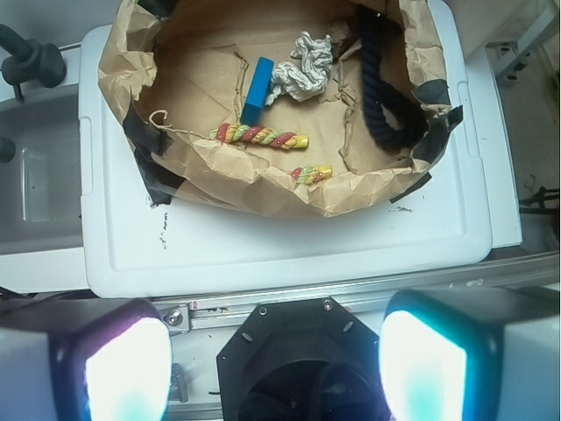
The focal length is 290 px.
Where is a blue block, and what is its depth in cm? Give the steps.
Pixel: (259, 90)
Endpoints: (248, 124), (268, 59)
Size in the image = sqrt((268 - 248)^2 + (124 - 59)^2) = 68 px
Real size ≈ 6.1 cm
Distance from the camera = focal length * real size / size in the image = 290 * 6.1 / 68 = 26.0 cm
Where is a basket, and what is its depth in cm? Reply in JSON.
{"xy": [289, 188], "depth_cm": 17.7}
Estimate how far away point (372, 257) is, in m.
0.281
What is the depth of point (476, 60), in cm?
28.6
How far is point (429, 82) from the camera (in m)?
0.179
